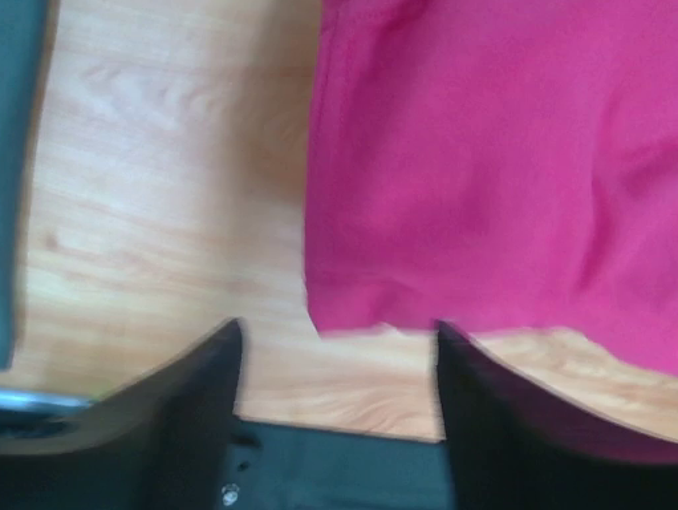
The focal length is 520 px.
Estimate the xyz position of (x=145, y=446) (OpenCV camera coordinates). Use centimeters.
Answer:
(-2.6, 2.6, 7.0)

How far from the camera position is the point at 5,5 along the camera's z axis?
0.192 meters

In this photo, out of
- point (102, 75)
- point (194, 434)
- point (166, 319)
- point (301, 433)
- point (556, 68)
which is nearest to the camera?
point (194, 434)

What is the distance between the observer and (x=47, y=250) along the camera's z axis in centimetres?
24.6

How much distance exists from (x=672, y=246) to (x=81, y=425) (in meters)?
0.339

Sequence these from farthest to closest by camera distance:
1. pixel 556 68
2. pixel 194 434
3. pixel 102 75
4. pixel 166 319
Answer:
pixel 166 319 > pixel 556 68 > pixel 102 75 > pixel 194 434

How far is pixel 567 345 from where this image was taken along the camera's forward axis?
1.104 feet

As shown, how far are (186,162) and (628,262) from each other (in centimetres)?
24.9

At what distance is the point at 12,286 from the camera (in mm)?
239

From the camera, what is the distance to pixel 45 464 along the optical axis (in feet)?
0.154

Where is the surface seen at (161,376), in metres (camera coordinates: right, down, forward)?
(-0.035, 0.024, 0.101)

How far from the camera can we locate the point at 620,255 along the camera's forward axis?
289 millimetres

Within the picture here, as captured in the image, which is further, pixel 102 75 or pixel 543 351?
pixel 543 351

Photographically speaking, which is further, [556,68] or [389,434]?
[389,434]

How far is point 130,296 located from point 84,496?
22.4 centimetres

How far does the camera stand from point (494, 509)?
0.084m

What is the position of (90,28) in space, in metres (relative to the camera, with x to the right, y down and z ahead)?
(-0.103, -0.094, 0.214)

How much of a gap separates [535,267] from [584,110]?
8.2 centimetres

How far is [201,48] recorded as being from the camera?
0.739 ft

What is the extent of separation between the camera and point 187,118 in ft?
0.773

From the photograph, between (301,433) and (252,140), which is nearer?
(252,140)

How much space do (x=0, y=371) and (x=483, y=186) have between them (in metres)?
0.251

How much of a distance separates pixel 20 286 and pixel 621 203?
31.4 cm
